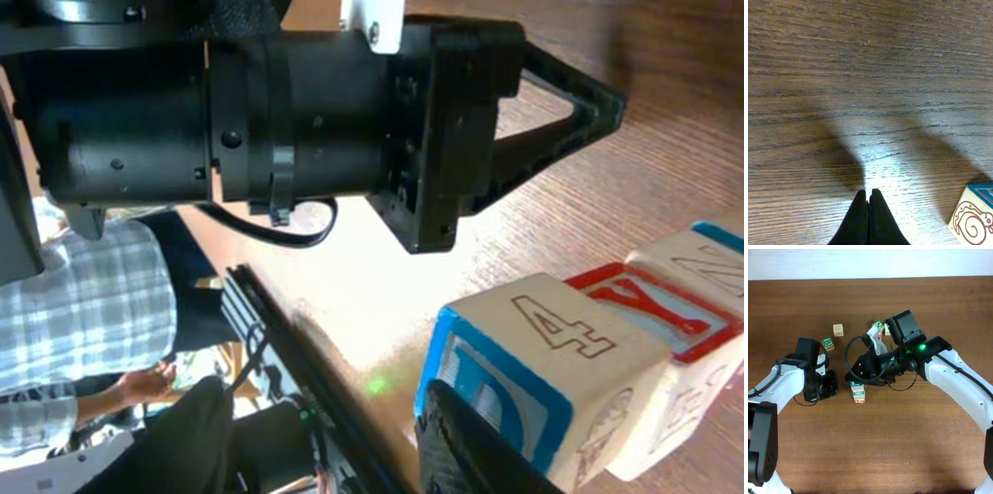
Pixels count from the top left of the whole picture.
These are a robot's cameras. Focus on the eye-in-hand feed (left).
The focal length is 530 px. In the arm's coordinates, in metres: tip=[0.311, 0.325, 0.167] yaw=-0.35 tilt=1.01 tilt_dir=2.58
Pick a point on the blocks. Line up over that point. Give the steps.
Blocks: pixel (567, 351)
Spot straight below the gripper: (729, 246)
Error right in the picture ≈ 0.024 m (measured in the arm's xy plane; from this camera angle, the point appears left of the landing spot)
Error up in the picture ≈ 0.011 m (measured in the arm's xy plane; from this camera angle, the point appears below the landing spot)
Picture right, in the arm's axes = (cos(yaw), sin(yaw)) = (cos(-0.35), sin(-0.35)) = (0.939, -0.343)
Picture up, in the arm's axes = (-sin(yaw), cos(yaw)) = (0.343, 0.939)
Move = error right × picture right + error up × picture up = 0.024 × (0.939, -0.343) + 0.011 × (0.343, 0.939) = (0.026, 0.002) m
Target = tip + move = (0.311, 0.325) + (0.026, 0.002) = (0.337, 0.327) m
Distance to move = √(0.026² + 0.002²) = 0.026 m
Lined up before moving (within 0.02 m)? 0.026 ≥ 0.02, so no
